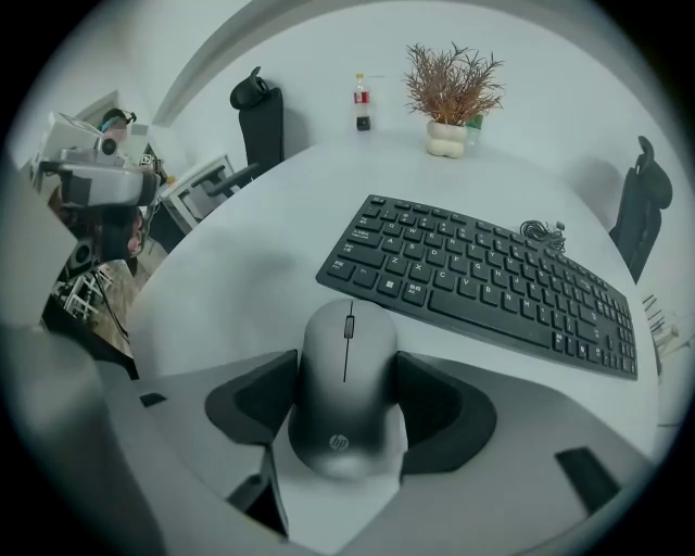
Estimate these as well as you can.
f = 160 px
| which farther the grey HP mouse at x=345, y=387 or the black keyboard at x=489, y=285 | black keyboard |
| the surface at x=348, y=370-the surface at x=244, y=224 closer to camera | surface at x=348, y=370 |
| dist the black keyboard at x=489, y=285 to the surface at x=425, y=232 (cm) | 7.2 |
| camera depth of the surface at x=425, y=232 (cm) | 14.4 |
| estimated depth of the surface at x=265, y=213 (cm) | 23.2 |
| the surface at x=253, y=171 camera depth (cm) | 57.5 |
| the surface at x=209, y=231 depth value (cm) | 23.3 |
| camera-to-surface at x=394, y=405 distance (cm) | 8.1 |
